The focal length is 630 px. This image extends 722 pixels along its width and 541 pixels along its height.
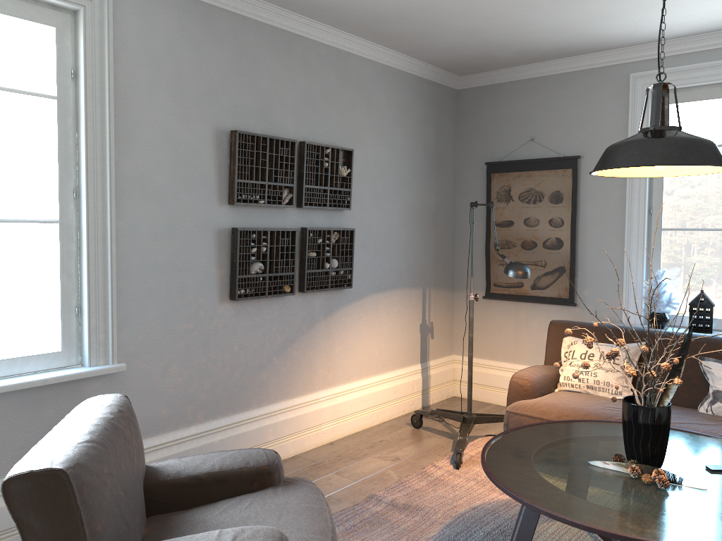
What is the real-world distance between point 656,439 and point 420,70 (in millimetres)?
3370

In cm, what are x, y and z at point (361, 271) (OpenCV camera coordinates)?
(0, 4, 447)

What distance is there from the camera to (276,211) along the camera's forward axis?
383 centimetres

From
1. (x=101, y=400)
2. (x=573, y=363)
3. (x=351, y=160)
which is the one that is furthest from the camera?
(x=351, y=160)

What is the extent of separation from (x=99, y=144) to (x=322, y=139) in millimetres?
1551

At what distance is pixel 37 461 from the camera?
1701 mm

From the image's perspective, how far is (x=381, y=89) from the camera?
4.56 m

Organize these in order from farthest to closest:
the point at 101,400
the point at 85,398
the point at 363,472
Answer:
1. the point at 363,472
2. the point at 85,398
3. the point at 101,400

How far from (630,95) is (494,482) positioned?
3.22 m

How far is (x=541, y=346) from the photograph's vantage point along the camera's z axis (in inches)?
196

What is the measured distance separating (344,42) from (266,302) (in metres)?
1.82

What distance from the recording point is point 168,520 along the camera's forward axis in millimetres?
2262

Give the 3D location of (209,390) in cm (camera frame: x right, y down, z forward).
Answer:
(-85, 69, 349)

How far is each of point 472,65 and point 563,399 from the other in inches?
106

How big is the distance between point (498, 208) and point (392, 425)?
194cm

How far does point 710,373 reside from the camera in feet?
11.4

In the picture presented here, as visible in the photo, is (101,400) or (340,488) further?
(340,488)

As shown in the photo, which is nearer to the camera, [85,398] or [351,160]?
[85,398]

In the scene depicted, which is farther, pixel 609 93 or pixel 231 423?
pixel 609 93

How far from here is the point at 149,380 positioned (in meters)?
3.20

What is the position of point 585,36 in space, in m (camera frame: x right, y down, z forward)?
(1.50, -1.53, 4.16)

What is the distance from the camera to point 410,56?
15.3 ft

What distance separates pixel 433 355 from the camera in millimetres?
5248
